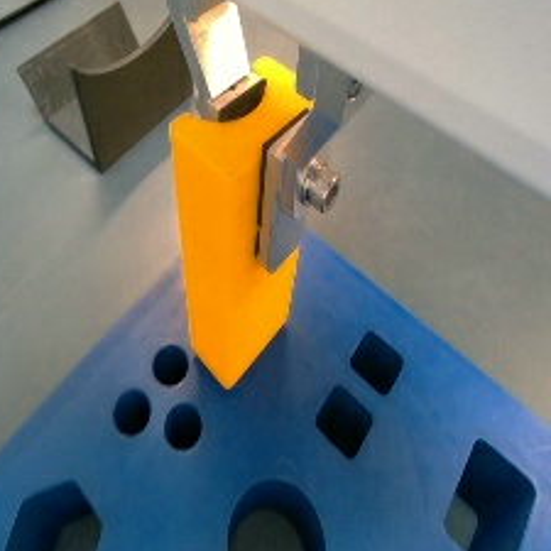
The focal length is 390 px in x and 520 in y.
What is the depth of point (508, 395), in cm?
19.7
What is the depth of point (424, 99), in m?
0.065
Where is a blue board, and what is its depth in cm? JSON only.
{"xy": [358, 424], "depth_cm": 20.6}
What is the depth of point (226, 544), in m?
0.167
